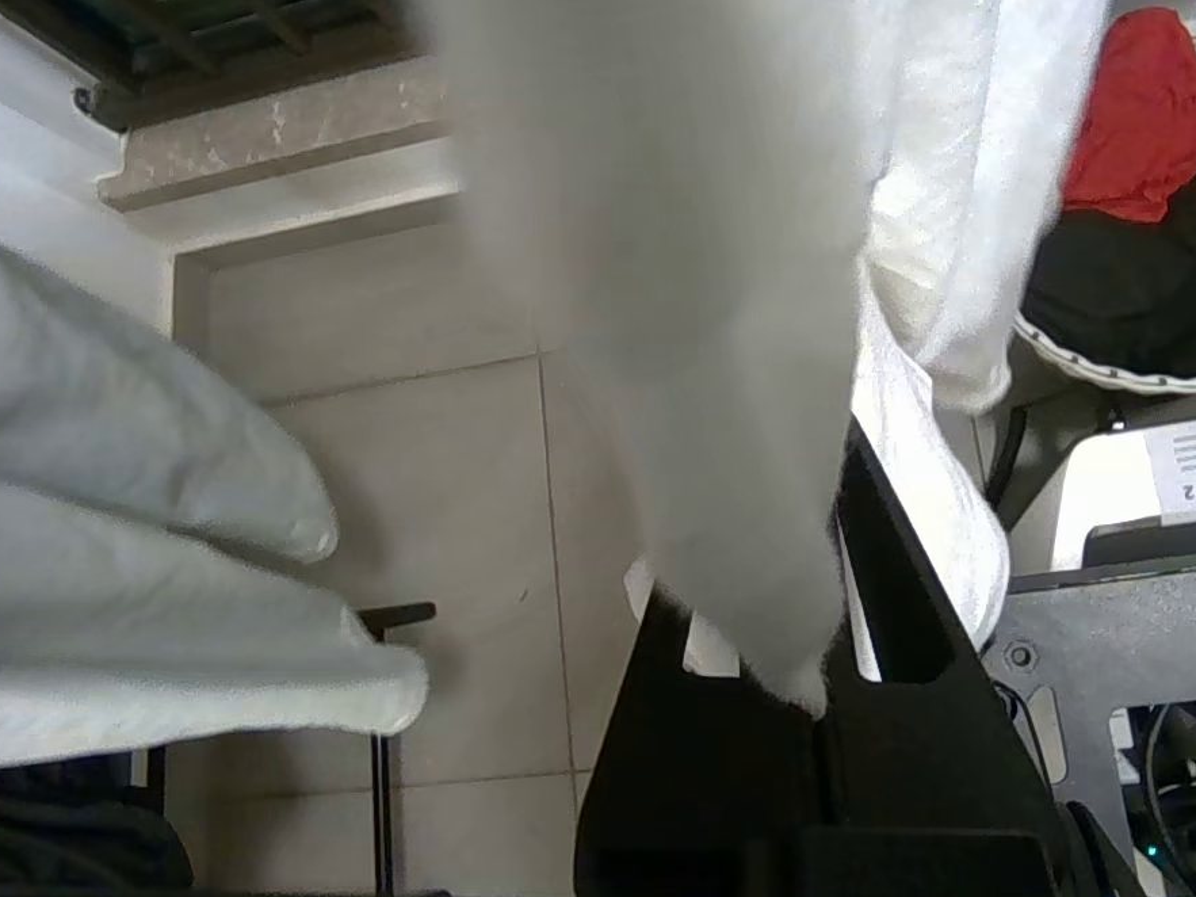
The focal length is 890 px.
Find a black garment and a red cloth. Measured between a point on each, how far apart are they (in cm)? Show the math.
Black garment: at (1151, 297), depth ≈ 86.5 cm
Red cloth: at (1151, 114), depth ≈ 84.7 cm
Offset across the image ≈ 17.4 cm
Depth offset = 86.5 − 84.7 = 1.8 cm
Straight-line distance = √(offset across the image² + depth offset²) = √(17.4² + 1.8²) = 17.5 cm
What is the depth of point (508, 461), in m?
1.292
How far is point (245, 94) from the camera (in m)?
1.236
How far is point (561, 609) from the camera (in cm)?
124.1
